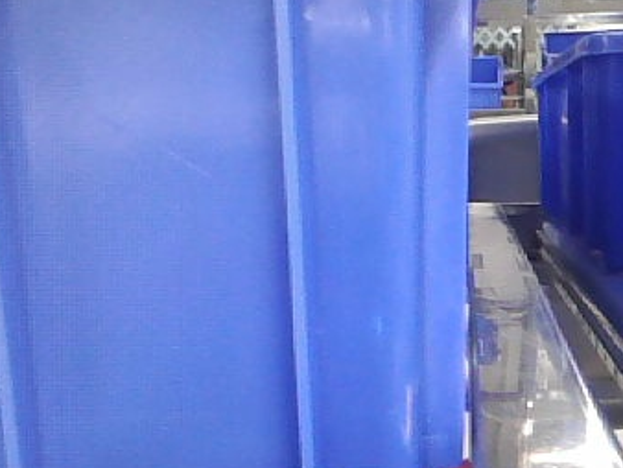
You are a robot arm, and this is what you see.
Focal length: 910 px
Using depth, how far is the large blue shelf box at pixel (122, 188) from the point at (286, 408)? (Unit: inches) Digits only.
2.5
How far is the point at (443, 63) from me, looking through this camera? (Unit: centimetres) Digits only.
20.6
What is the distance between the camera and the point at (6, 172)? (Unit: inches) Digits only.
8.2
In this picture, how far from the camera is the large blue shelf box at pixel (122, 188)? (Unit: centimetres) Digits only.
20.6
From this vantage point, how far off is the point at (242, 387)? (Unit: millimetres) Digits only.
214
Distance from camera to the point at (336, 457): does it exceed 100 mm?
Yep.
